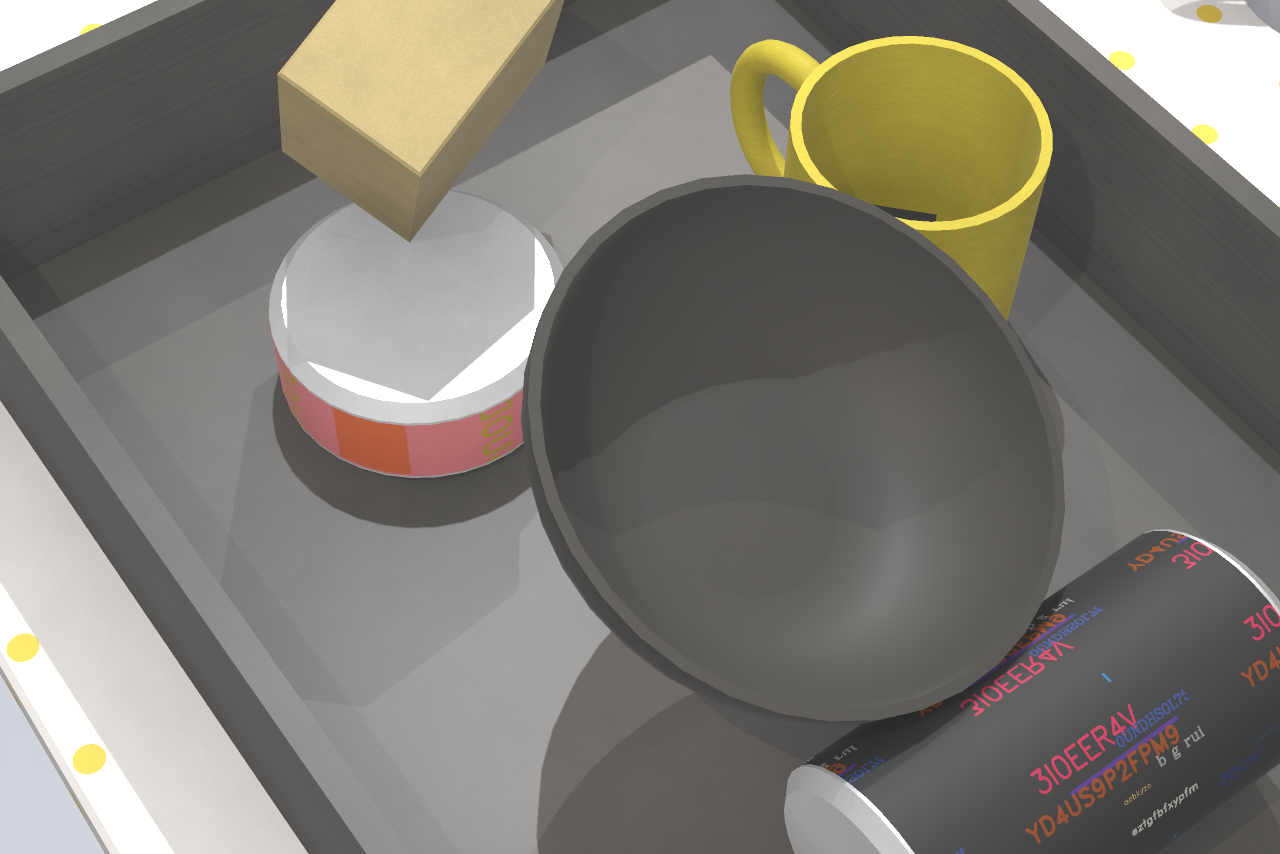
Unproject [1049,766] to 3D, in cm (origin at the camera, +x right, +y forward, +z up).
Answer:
(9.4, 48.5, -7.8)

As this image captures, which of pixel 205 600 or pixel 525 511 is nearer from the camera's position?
pixel 205 600

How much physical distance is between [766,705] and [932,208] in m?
0.219

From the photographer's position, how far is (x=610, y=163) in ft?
2.208

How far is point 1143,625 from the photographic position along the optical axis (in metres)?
0.505

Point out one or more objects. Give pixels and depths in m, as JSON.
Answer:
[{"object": "bowl", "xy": [791, 452], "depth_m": 0.549}]

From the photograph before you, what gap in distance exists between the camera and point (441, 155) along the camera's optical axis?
0.551 m

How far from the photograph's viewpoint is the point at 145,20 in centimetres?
60.4

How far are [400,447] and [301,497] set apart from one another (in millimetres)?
35

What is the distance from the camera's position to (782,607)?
20.86 inches

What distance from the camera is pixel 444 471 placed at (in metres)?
0.597

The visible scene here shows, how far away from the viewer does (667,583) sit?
0.521m

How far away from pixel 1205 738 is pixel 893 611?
82 millimetres

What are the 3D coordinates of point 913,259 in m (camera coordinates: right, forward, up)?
(0.070, 0.542, 0.043)

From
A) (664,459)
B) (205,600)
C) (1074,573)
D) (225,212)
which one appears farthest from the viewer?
(225,212)

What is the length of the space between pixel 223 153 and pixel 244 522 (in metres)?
0.132

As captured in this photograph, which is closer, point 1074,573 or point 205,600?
point 205,600

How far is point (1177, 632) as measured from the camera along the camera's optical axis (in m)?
0.504
